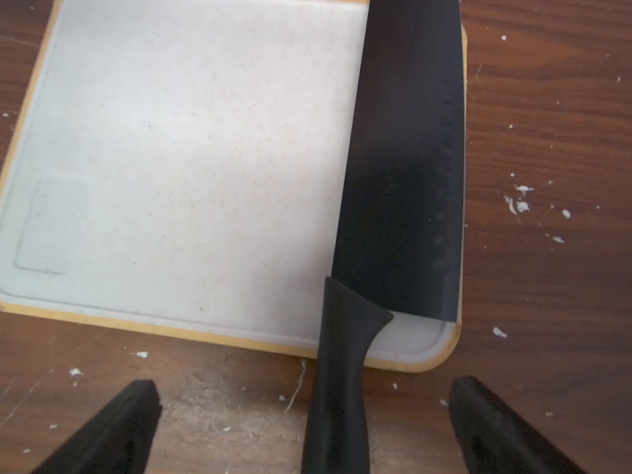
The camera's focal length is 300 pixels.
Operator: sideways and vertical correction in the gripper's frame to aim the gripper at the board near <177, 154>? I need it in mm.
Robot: left by 69 mm, up by 37 mm
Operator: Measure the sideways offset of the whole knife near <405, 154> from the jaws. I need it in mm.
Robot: right by 67 mm
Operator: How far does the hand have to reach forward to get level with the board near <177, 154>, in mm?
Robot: 115 mm
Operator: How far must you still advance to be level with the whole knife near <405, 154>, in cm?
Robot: 11.0 cm
